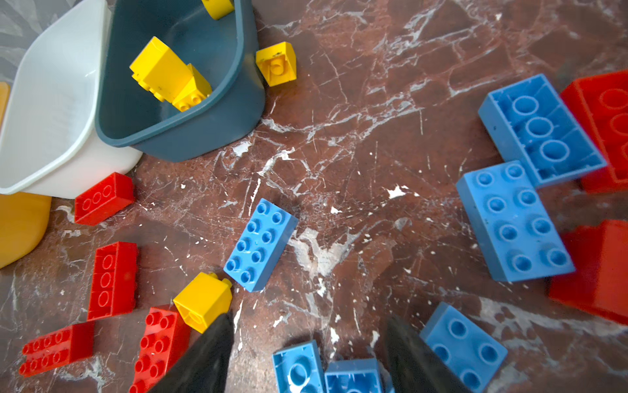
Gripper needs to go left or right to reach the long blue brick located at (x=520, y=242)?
right
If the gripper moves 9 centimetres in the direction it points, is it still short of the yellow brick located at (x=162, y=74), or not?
Yes
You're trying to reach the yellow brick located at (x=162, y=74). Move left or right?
left
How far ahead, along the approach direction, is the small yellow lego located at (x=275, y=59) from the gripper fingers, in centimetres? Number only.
19.1
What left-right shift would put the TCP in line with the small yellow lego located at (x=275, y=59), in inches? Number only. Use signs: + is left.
1.0
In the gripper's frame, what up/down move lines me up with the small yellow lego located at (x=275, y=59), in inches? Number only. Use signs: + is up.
4.1
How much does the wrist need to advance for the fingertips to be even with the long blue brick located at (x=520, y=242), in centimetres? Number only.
4.0
